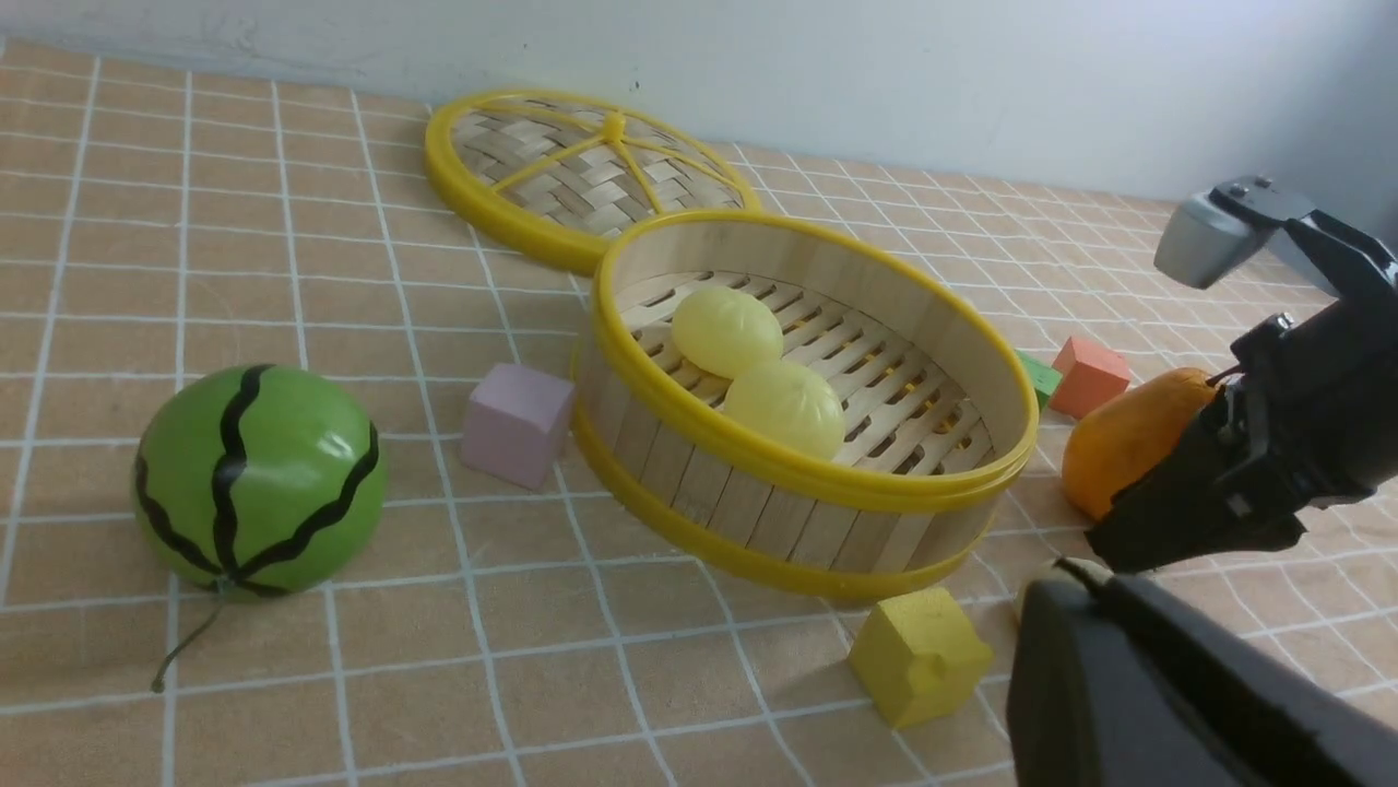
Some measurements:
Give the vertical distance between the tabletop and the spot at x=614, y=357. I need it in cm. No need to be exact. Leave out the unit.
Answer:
5
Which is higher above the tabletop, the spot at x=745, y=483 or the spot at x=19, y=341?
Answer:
spot at x=745, y=483
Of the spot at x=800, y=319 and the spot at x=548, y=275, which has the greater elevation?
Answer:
spot at x=800, y=319
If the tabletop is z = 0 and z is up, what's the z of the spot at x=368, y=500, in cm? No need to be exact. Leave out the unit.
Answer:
5
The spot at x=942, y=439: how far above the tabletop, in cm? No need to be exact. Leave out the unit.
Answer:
3
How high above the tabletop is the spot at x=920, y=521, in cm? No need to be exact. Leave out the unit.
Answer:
4
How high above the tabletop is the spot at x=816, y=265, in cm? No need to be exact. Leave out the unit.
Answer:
4
